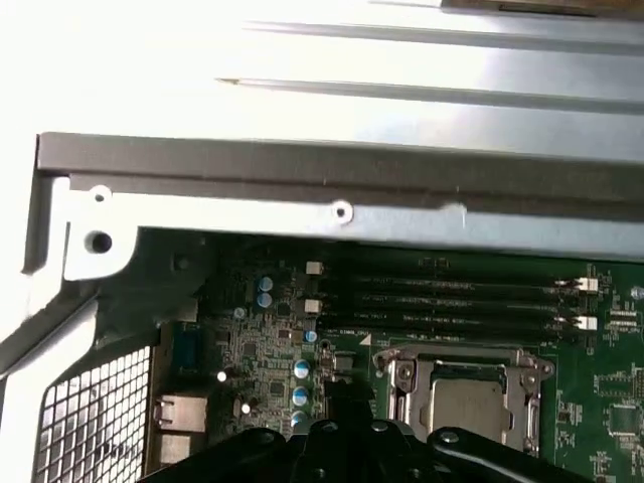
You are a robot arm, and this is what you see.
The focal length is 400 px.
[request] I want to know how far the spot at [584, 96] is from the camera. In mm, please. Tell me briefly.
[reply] Roughly 257 millimeters from the viewpoint.
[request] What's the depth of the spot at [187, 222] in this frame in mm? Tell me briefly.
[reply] It's roughly 82 millimeters from the lens.
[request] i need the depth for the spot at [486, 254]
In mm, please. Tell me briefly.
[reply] 229 millimeters, roughly.
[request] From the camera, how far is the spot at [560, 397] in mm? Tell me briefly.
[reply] Somewhere near 224 millimeters.
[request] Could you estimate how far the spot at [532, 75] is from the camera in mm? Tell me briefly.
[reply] Roughly 258 millimeters.
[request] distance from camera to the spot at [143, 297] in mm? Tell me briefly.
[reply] It's 127 millimeters away.
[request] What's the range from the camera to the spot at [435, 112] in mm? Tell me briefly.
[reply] Its depth is about 257 millimeters.
